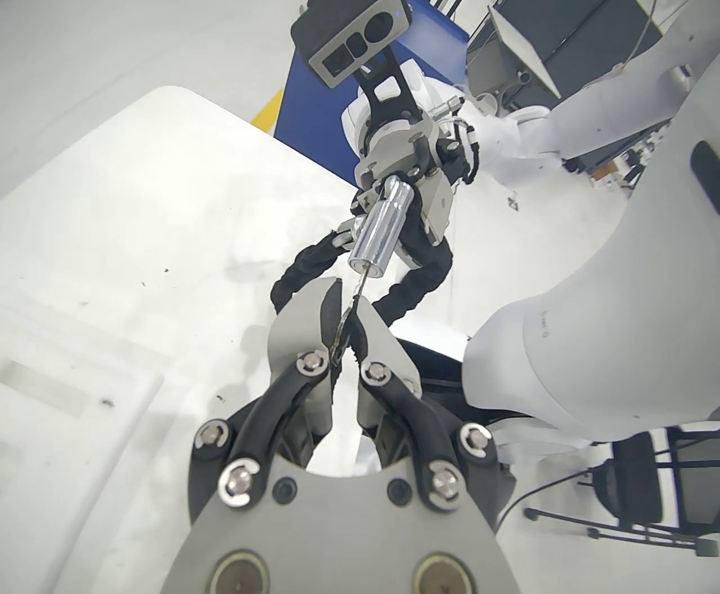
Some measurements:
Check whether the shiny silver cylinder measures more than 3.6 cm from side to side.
Nope.
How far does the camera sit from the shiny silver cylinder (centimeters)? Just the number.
12.0
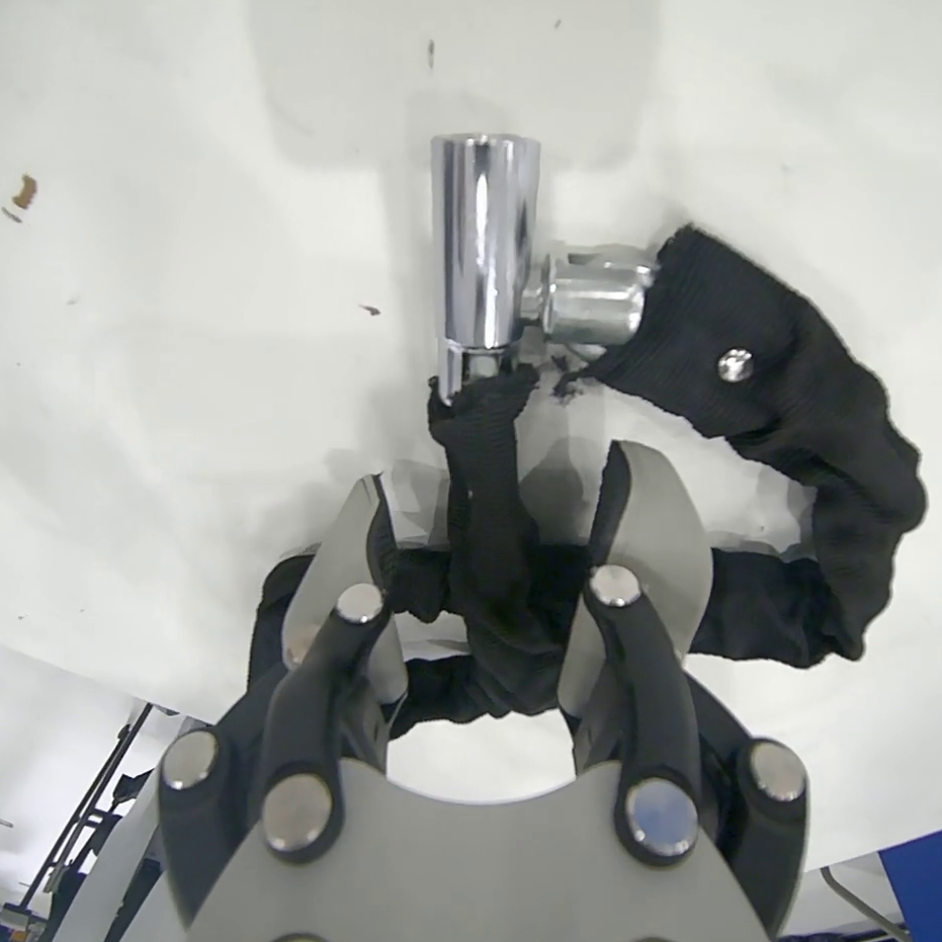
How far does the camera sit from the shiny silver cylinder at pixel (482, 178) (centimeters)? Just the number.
7.9
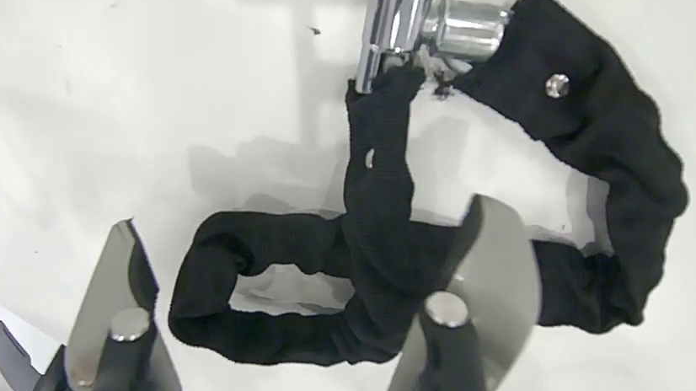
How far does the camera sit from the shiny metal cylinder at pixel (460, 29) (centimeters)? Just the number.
11.6
